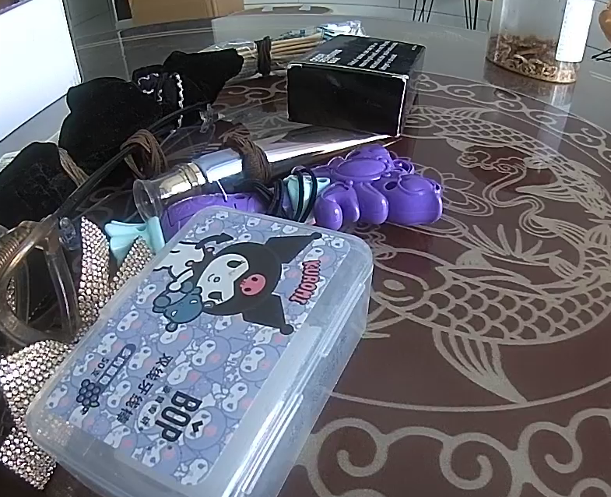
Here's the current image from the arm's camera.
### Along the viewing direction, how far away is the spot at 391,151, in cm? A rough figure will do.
about 24 cm

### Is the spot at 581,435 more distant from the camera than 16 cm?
nope

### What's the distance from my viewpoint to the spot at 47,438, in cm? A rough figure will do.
about 9 cm

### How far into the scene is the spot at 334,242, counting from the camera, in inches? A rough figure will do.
about 5 in

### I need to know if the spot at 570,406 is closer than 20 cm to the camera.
yep

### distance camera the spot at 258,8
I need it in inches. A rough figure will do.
about 108 in

